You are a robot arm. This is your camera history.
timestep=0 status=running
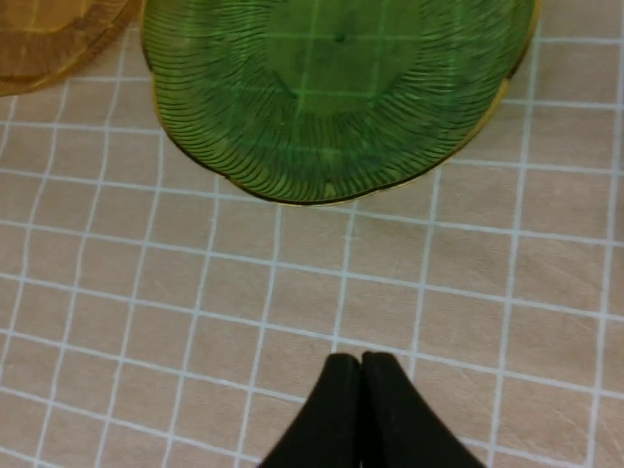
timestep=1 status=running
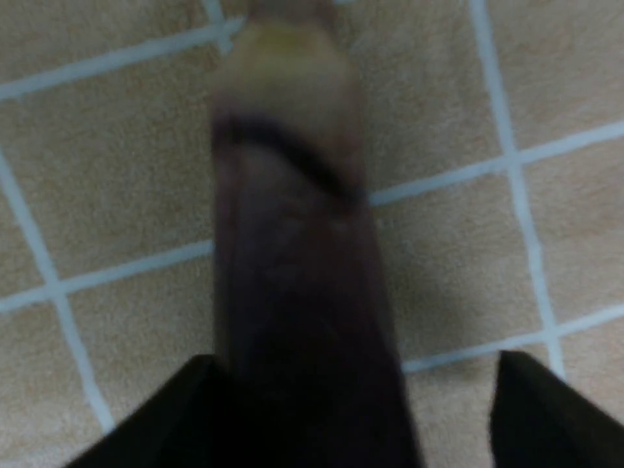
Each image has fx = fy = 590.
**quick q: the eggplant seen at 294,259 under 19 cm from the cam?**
yes

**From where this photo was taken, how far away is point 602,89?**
10.9 cm

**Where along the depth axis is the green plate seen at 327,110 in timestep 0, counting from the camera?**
38.2 cm

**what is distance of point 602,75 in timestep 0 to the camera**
33.1 cm

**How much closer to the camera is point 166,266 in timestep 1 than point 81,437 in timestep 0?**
28.0 cm

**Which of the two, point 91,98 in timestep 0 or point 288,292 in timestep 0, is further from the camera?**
point 91,98 in timestep 0

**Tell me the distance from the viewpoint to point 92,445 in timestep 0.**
38.8 cm

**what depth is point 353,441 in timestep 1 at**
9.7 cm

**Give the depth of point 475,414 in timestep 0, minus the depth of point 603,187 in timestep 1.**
20.4 cm

